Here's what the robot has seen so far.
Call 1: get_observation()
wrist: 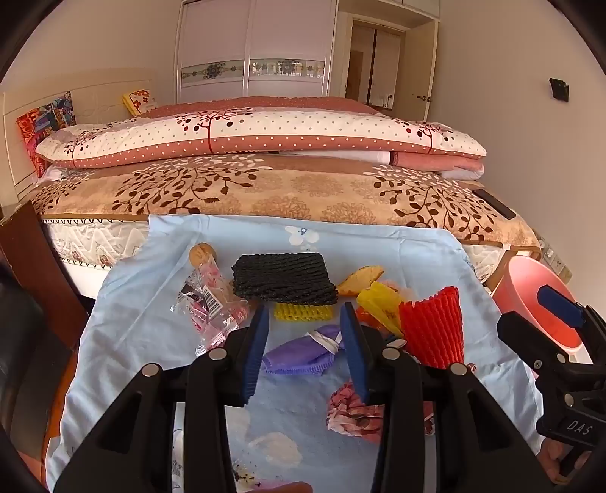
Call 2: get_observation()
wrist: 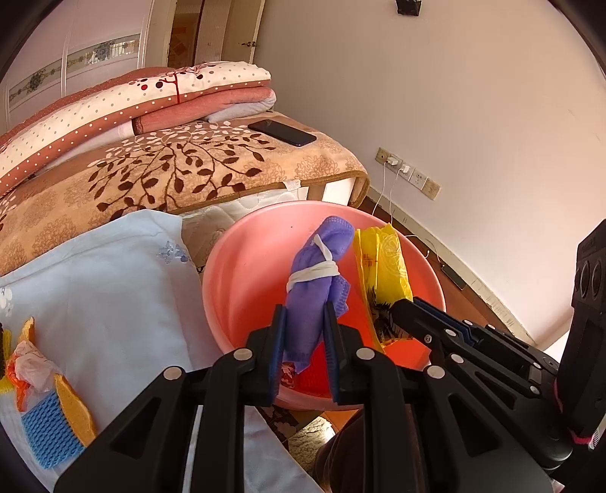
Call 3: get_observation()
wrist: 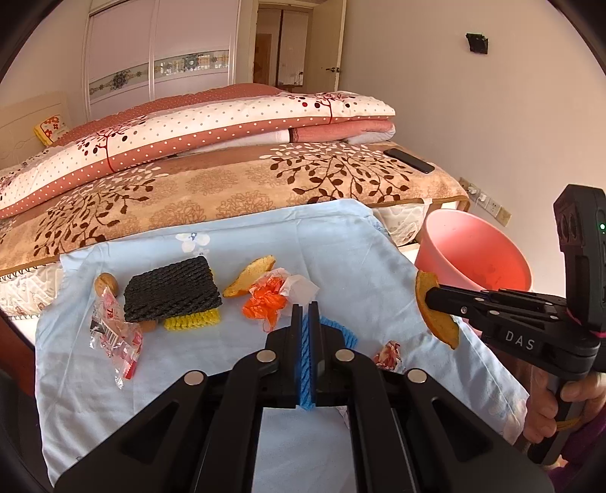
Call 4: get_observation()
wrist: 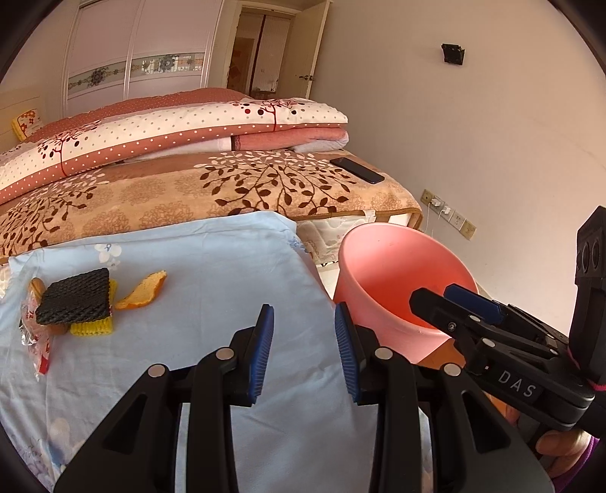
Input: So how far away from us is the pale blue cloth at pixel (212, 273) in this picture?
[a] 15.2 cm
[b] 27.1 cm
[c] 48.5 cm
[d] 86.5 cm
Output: b
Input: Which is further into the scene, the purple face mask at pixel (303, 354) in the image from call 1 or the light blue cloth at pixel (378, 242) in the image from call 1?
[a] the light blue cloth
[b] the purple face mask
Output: a
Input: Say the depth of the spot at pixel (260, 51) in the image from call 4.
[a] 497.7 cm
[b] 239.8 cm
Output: b
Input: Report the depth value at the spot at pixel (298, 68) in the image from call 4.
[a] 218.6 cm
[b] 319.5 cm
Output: a
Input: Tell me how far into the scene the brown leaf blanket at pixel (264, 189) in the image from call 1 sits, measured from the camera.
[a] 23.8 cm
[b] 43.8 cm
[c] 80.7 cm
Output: b
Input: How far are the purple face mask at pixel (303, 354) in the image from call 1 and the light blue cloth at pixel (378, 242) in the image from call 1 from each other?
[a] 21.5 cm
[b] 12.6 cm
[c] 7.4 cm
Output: a
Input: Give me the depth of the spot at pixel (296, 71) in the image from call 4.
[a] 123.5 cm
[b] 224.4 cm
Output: b
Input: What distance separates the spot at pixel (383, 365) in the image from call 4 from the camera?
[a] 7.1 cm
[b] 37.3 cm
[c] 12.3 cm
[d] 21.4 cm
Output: a
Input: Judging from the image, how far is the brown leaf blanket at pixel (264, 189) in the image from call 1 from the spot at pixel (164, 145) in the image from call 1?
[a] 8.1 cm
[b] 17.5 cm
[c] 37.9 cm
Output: c
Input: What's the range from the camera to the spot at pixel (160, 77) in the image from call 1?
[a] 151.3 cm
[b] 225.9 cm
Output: a
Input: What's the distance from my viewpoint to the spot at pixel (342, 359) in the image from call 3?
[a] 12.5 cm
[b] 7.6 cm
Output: b
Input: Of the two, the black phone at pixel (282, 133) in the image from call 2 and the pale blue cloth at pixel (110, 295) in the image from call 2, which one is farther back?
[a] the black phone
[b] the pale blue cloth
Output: a
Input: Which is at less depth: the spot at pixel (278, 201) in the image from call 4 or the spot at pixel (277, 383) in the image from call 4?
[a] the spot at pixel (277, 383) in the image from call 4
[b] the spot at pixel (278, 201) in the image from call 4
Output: a
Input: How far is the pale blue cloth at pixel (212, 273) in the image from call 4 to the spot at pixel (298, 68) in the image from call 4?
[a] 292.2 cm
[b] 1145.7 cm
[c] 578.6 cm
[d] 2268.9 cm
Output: a
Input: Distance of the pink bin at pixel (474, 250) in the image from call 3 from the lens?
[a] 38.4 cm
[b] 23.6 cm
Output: a
